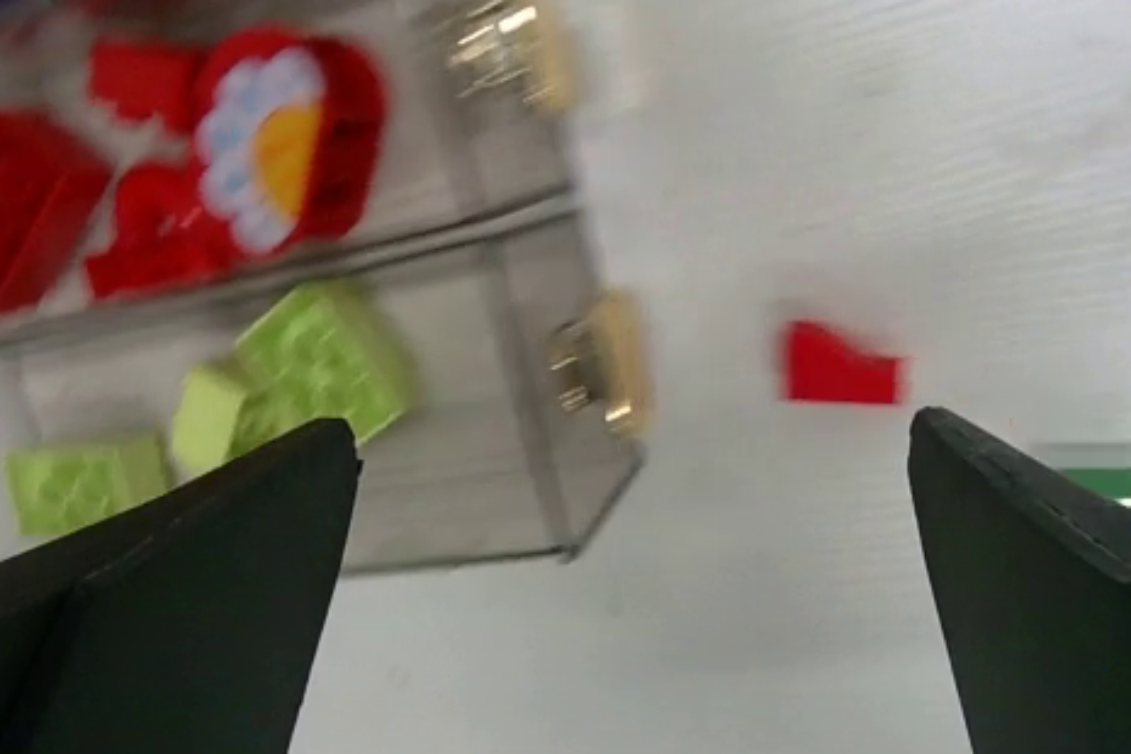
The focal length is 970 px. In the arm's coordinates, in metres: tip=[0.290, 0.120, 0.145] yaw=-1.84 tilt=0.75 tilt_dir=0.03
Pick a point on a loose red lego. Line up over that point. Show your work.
Loose red lego: at (842, 366)
Going straight down, the gripper lands at: (764, 304)
Offset right in the image ≈ 0.023 m
Offset up in the image ≈ -0.013 m
Image right, in the arm's axes = (cos(yaw), sin(yaw)) = (cos(-1.84), sin(-1.84)) = (-0.266, -0.964)
Image up, in the arm's axes = (-sin(yaw), cos(yaw)) = (0.964, -0.266)
Move = offset right × image right + offset up × image up = 0.023 × (-0.266, -0.964) + (-0.013) × (0.964, -0.266) = (-0.019, -0.019) m
New position = tip + move = (0.290, 0.120) + (-0.019, -0.019) = (0.271, 0.101) m
Length of the move = √((-0.019)² + (-0.019)²) = 0.027 m
Lined up to begin with (within 0.02 m)? 0.027 ≥ 0.02, so no
